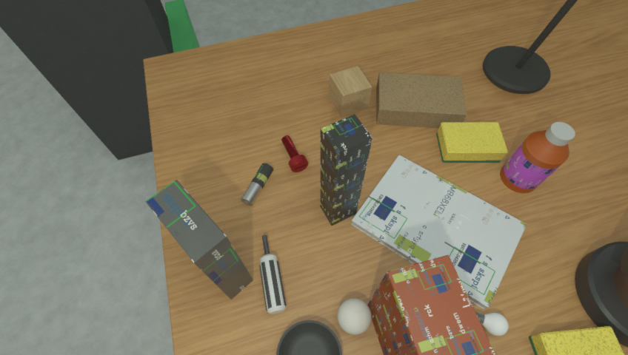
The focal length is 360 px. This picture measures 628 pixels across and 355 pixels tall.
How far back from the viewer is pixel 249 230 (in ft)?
1.751

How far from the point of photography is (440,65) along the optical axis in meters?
0.706

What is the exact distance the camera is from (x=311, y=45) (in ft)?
2.430

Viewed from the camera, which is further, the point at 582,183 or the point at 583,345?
the point at 582,183

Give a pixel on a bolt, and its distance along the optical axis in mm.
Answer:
(292, 152), 578 mm

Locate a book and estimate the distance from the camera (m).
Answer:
[441, 226], 0.517 m

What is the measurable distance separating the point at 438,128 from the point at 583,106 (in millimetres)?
285

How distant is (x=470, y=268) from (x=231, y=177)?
38.2 cm

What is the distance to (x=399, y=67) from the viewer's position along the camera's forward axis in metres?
0.704

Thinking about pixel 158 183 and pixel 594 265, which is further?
pixel 158 183

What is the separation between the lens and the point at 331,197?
1.527 ft

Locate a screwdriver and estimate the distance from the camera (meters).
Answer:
(272, 281), 0.470 meters

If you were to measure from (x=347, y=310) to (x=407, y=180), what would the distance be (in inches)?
8.92

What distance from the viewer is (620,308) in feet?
1.436

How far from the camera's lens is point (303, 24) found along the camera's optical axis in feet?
7.119

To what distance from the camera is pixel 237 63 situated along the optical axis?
71.7cm

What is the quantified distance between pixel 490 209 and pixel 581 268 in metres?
0.133

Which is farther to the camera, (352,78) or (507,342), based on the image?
(352,78)

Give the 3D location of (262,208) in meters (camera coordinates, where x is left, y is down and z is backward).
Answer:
(0.080, 0.049, -0.552)

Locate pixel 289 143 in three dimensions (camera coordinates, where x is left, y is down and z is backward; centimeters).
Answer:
(4.1, -5.7, -58.7)

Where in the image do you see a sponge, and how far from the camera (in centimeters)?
(471, 142), 57.2 centimeters
